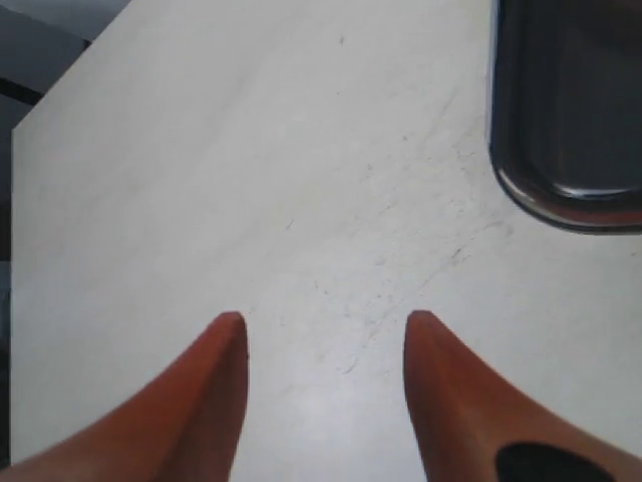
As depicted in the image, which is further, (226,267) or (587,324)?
(226,267)

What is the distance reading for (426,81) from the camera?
309 millimetres

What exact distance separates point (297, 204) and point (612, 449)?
0.297m

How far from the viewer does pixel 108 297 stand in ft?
1.565

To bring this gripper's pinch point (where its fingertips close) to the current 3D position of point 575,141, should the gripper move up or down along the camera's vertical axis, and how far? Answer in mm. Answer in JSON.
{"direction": "up", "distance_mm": 71}

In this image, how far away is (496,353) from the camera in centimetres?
25.7

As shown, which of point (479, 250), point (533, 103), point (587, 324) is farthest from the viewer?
point (479, 250)

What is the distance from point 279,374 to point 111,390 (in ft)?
0.653

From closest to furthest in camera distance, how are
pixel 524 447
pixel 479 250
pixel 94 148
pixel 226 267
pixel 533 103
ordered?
pixel 524 447, pixel 533 103, pixel 479 250, pixel 226 267, pixel 94 148

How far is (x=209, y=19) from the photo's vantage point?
46.2cm

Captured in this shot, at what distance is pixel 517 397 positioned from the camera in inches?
3.17

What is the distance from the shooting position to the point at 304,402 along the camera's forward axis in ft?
1.057

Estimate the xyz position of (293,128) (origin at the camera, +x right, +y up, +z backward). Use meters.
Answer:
(-0.020, 0.068, -0.372)

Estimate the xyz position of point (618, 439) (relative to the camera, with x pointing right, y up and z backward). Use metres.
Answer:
(0.132, -0.097, -0.220)

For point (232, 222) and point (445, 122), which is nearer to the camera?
point (445, 122)

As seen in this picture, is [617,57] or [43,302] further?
[43,302]

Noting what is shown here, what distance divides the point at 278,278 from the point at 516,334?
16.5 cm

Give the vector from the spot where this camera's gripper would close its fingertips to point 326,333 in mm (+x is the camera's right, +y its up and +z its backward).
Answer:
(3, -43, -201)

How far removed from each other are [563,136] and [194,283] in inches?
11.45

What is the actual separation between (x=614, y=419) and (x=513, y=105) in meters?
0.146

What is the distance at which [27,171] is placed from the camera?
2.096 ft

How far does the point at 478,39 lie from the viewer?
293 mm

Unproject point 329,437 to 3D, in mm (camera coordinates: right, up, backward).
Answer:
(6, -135, -307)

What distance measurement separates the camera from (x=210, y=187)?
0.417 m

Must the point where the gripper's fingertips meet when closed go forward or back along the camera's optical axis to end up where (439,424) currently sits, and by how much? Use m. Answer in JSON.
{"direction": "back", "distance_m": 0.028}

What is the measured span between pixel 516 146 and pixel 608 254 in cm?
7.9

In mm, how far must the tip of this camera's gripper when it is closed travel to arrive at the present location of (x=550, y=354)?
168
